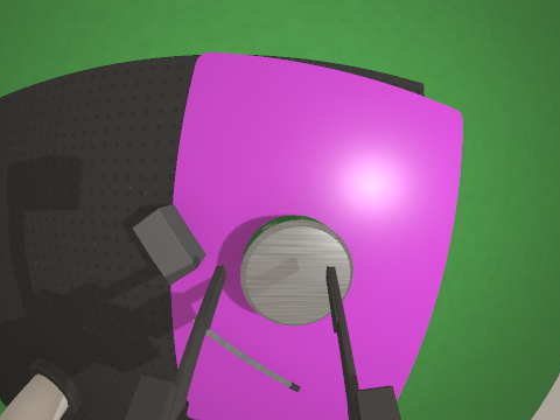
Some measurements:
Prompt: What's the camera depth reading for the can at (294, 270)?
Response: The depth is 17.6cm.

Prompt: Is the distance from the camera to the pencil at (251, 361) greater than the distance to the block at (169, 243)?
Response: Yes.

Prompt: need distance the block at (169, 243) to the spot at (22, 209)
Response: 21.7cm

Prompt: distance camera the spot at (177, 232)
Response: It's 17.3cm away.

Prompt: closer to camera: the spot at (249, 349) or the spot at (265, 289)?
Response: The spot at (265, 289) is closest.

